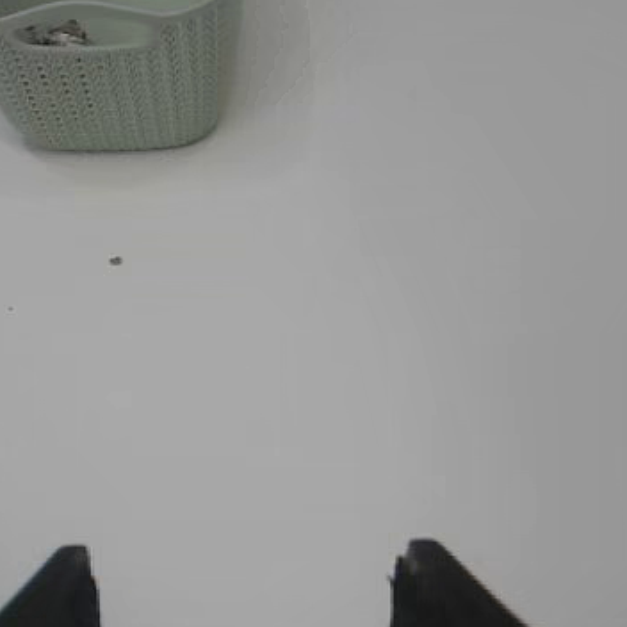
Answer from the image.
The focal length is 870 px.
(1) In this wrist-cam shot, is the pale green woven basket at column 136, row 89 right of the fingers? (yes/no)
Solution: no
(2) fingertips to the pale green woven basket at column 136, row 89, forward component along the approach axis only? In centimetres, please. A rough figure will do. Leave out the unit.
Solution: 39
